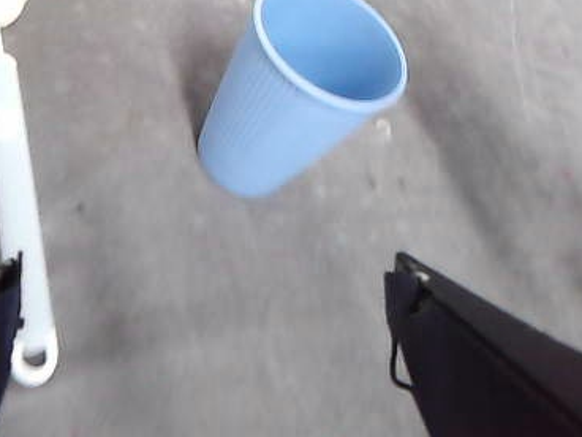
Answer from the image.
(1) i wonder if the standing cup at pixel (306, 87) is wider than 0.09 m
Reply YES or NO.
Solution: NO
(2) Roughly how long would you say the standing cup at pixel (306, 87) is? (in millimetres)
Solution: It's about 120 mm long.
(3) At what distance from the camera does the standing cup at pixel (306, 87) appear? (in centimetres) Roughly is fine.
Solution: Depth: 32 cm.
